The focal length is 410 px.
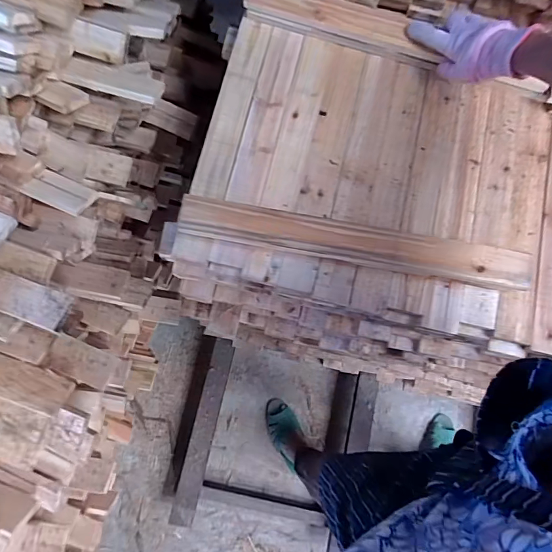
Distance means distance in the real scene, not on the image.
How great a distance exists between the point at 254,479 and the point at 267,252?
915mm

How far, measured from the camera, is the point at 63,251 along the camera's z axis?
641mm

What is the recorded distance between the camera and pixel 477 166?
619 millimetres

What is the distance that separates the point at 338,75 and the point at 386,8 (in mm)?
141

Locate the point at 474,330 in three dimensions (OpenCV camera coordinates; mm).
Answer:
(282, 78, 579)

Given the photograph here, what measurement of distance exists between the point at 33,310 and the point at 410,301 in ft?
1.708

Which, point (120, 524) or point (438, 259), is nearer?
point (438, 259)

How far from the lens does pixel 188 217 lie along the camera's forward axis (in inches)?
22.06

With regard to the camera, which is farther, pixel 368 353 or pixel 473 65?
pixel 368 353

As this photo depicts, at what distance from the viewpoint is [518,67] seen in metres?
0.528

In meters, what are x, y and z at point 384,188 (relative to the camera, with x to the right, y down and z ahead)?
(0.161, -0.130, 0.607)

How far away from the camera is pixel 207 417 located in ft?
3.821

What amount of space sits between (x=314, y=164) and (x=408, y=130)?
0.521 ft

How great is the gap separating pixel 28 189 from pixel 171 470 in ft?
3.078

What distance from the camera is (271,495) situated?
1195 mm

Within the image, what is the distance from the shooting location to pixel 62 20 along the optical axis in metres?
0.632

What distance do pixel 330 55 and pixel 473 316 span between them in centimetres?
45.8

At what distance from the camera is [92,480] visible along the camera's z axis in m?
0.705

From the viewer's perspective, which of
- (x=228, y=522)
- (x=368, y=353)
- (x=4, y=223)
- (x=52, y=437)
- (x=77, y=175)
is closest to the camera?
(x=4, y=223)

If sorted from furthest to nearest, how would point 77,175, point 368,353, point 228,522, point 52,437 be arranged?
point 228,522 → point 368,353 → point 77,175 → point 52,437

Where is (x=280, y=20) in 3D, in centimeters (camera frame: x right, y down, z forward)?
(0.8, -40.3, 64.5)

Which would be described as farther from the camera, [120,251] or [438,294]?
[120,251]

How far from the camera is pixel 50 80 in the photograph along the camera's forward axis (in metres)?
0.637
